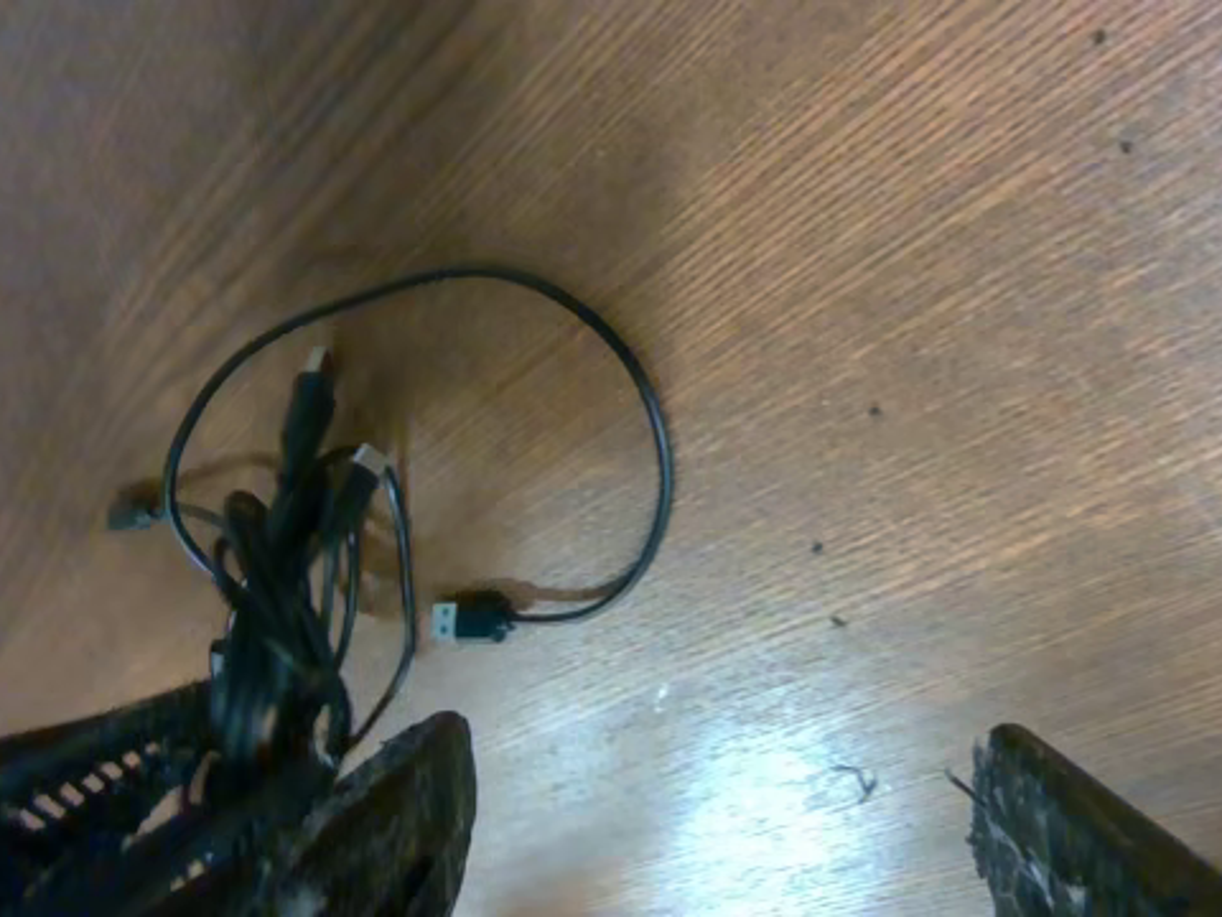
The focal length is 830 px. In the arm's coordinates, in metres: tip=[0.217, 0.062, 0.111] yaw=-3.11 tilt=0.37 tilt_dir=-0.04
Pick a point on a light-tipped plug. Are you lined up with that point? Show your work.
Light-tipped plug: pixel (314, 370)
Spot straight below the gripper: (917, 418)
Error right in the picture ≈ -0.189 m
Error up in the picture ≈ -0.009 m, after correcting for the viewing angle (in raw pixels, the point is above the landing spot)
Picture right, in the arm's axes = (cos(yaw), sin(yaw)) = (cos(-3.11), sin(-3.11)) = (-1.000, -0.032)
Picture up, in the arm's axes = (-sin(yaw), cos(yaw)) = (0.032, -1.000)
Move = error right × picture right + error up × picture up = -0.189 × (-1.000, -0.032) + (-0.009) × (0.032, -1.000) = (0.189, 0.015) m
Goal = tip + move = (0.217, 0.062) + (0.189, 0.015) = (0.406, 0.077) m
Distance to move = √(0.189² + 0.015²) = 0.190 m
Lined up (within 0.02 m)? 0.190 ≥ 0.02, so no
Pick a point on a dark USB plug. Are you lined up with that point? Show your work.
Dark USB plug: pixel (472, 617)
Spot straight below the gripper: (917, 418)
Error right in the picture ≈ -0.139 m
Error up in the picture ≈ -0.089 m
Picture right, in the arm's axes = (cos(yaw), sin(yaw)) = (cos(-3.11), sin(-3.11)) = (-1.000, -0.032)
Picture up, in the arm's axes = (-sin(yaw), cos(yaw)) = (0.032, -1.000)
Move = error right × picture right + error up × picture up = -0.139 × (-1.000, -0.032) + (-0.089) × (0.032, -1.000) = (0.136, 0.093) m
Goal = tip + move = (0.217, 0.062) + (0.136, 0.093) = (0.353, 0.155) m
Distance to move = √(0.136² + 0.093²) = 0.165 m
Lined up (within 0.02 m)? 0.165 ≥ 0.02, so no
